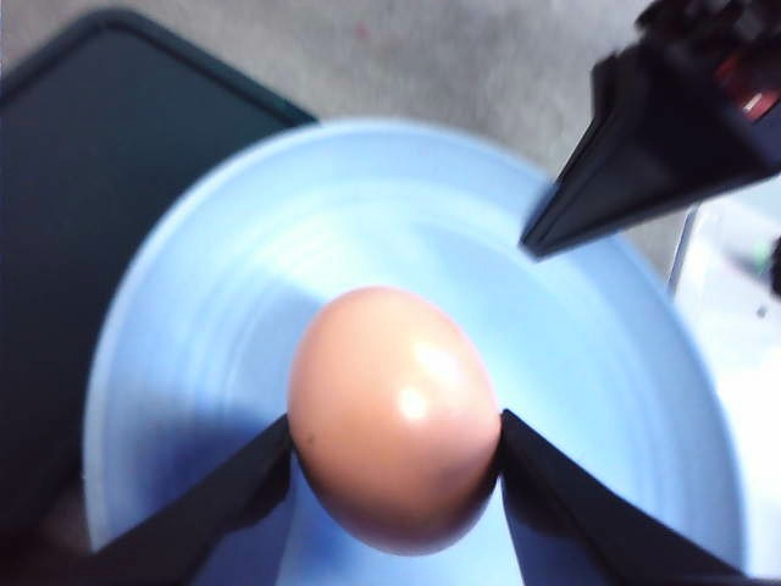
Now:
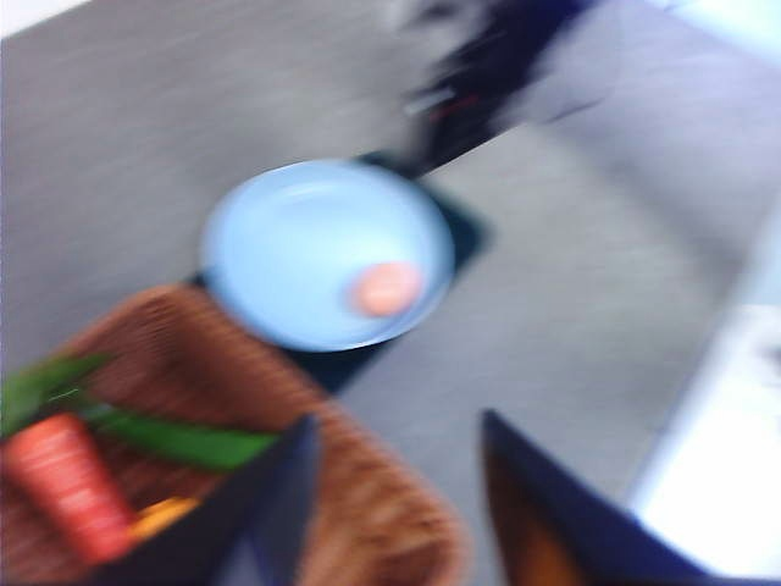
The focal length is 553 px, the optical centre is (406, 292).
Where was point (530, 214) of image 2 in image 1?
[380, 94]
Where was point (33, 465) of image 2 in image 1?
out of view
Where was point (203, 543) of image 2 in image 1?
on the gripper
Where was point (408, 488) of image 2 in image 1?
out of view
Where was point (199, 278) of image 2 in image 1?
out of view
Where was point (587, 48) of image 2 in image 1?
out of view
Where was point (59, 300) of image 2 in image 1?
out of view
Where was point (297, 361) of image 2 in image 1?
out of view
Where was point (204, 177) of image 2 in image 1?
out of view
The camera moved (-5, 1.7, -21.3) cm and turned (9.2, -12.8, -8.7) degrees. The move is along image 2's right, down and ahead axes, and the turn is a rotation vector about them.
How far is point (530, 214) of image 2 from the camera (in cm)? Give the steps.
In image 1: (380, 94)
Lens distortion: small
Corrected for the turn = (380, 94) rotated by (-9.2, 12.8, 8.7) degrees = (526, 194)
Parallax in y = 194 - 214 = -20 px
Pixels from centre = 194 - 292 = -98 px
Depth = (focal length * move down - pixels from centre * move ahead) / parallax = (553 * 1.7 - (-98) * (-21.3)) / (-20) = (940.1 - 2087.4) / (-20) = -1147.3 / (-20) = 57.4 cm
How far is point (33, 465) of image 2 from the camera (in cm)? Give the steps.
In image 1: out of view, so can't triangulate
Estimated depth ~ 34.0 cm
